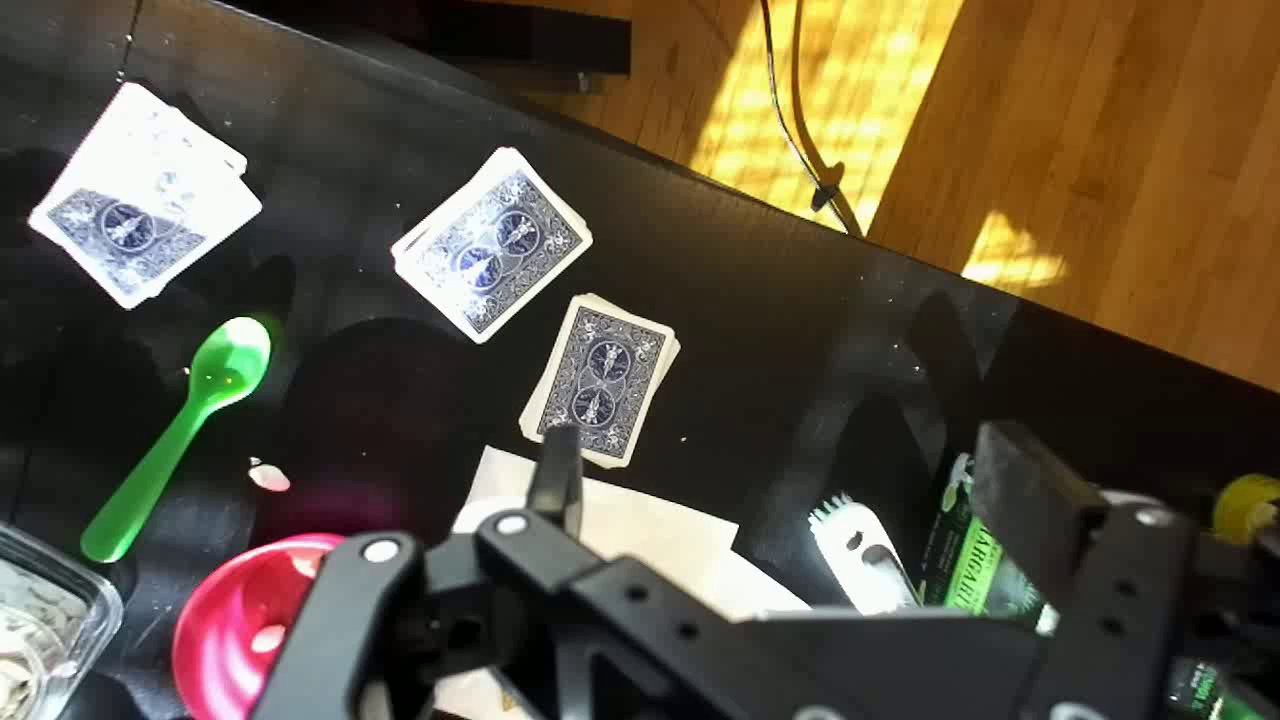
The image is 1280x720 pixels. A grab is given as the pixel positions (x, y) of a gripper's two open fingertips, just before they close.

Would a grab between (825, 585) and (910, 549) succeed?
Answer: Yes

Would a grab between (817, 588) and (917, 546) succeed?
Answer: Yes

